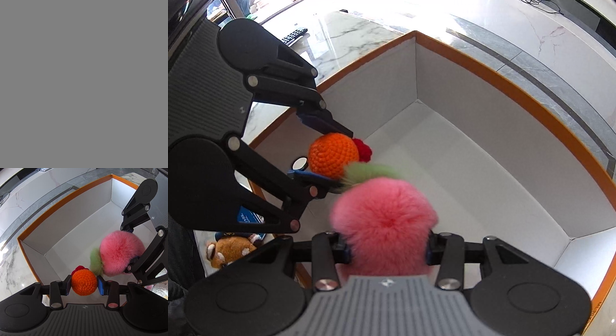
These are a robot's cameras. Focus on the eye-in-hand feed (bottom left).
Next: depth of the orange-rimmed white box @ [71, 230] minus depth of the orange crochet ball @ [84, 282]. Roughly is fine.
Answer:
About 161mm
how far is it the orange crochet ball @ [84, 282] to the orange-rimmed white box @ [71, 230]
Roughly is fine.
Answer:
About 195mm
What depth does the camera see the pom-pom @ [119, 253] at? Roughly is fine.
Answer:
About 160mm
